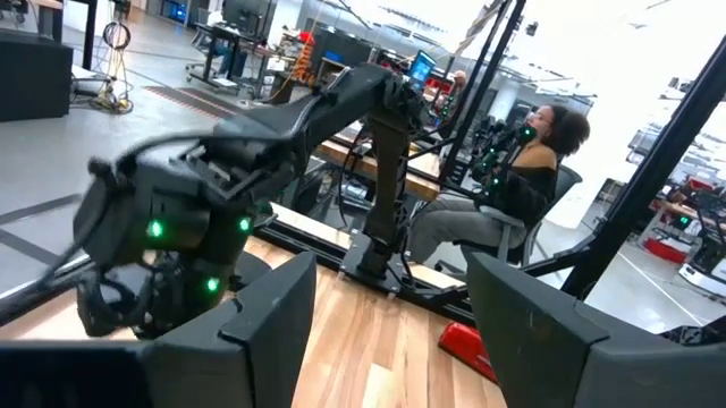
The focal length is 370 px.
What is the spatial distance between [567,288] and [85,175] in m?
2.890

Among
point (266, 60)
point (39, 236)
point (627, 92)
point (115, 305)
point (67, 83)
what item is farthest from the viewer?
point (266, 60)

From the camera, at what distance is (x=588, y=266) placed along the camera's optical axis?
2.121ft

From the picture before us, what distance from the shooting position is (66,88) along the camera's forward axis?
10.117 feet

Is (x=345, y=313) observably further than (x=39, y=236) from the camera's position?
No

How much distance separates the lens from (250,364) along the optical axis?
0.060m

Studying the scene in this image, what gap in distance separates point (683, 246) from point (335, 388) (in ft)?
20.482

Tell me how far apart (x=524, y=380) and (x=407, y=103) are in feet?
1.292

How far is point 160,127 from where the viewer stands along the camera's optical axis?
144.67 inches

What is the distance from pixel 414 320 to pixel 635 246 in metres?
6.193

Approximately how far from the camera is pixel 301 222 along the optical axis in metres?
0.870

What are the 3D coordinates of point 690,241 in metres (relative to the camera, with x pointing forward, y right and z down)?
(4.862, 4.349, 0.469)

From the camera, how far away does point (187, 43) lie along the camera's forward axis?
571.8cm

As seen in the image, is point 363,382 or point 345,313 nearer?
point 363,382

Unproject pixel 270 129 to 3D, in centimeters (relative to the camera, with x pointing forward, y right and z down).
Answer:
(31.8, -8.2, -6.7)

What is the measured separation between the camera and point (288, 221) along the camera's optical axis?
84.3cm

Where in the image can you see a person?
(533, 170)

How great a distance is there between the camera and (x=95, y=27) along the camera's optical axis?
366.9cm
